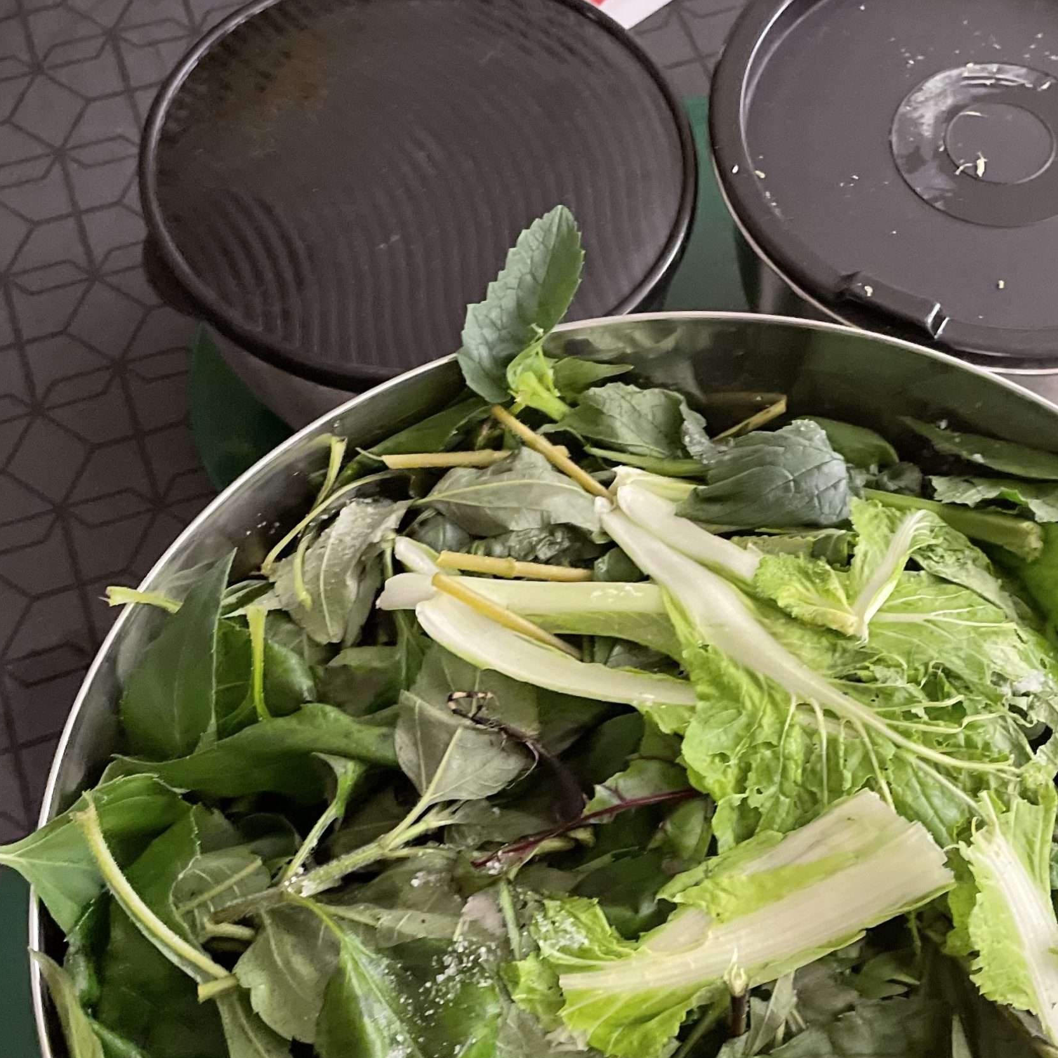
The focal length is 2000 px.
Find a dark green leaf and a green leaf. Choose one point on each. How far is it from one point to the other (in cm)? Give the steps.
Dark green leaf: at (67, 846), depth: about 51.5 cm
Green leaf: at (727, 928), depth: about 50.9 cm
Difference in the image plane: about 17.1 cm
Depth difference = 51.5 - 50.9 = 0.6 cm
Total distance = sqrt(difference in the image plane^2 + depth difference^2) = sqrt(17.1^2 + 0.6^2) = 17.1 cm
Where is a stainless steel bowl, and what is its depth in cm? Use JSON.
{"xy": [870, 401], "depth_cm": 60.2}
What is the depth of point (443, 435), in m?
0.59
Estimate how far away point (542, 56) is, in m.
0.70
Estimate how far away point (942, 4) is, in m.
0.70
